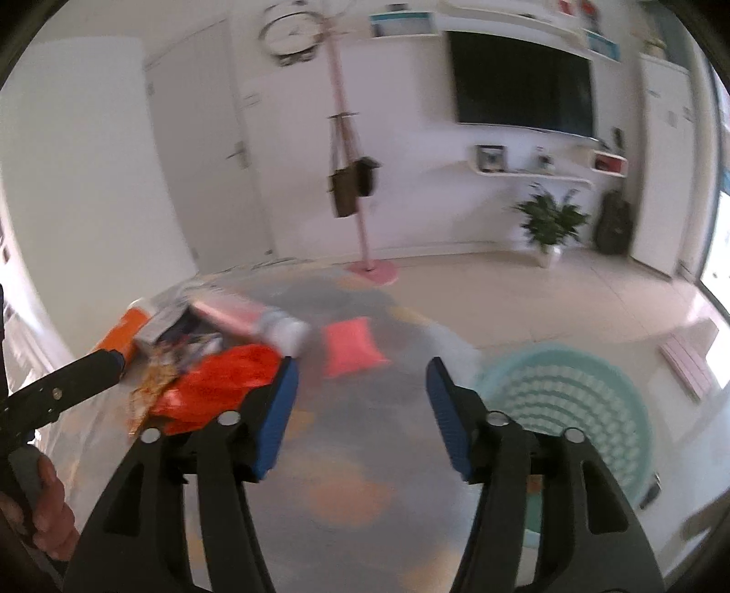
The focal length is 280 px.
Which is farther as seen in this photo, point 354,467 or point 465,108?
point 465,108

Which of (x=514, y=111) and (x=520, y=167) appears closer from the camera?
(x=514, y=111)

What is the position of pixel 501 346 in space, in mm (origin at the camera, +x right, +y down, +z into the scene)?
(596, 221, 1119)

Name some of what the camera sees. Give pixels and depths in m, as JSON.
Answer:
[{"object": "teal basket", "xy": [570, 402], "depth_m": 0.309}, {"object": "white cap", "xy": [287, 335], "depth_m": 0.249}, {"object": "crumpled red bag", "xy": [214, 388], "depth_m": 0.183}, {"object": "pink coat stand", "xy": [360, 219], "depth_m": 1.534}, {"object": "pink packet", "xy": [351, 349], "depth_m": 0.250}, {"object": "plant", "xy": [550, 224], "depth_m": 1.339}]

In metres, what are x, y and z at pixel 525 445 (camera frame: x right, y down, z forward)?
(0.045, 0.042, 0.062)

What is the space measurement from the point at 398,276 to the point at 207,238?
146.5 centimetres

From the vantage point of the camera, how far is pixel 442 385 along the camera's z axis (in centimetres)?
10.3

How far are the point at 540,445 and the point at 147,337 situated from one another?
363 millimetres

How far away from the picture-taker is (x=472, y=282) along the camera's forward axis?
1.544 m

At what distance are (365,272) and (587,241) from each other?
5.698 feet

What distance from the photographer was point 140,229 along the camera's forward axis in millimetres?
1425

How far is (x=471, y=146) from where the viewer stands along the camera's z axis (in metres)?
1.416

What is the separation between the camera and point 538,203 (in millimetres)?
1391

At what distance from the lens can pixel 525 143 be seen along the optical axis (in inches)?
53.09

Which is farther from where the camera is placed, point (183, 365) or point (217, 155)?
point (217, 155)

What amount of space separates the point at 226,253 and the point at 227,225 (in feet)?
0.810

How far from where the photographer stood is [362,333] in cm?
26.3

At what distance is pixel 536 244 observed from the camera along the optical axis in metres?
1.521
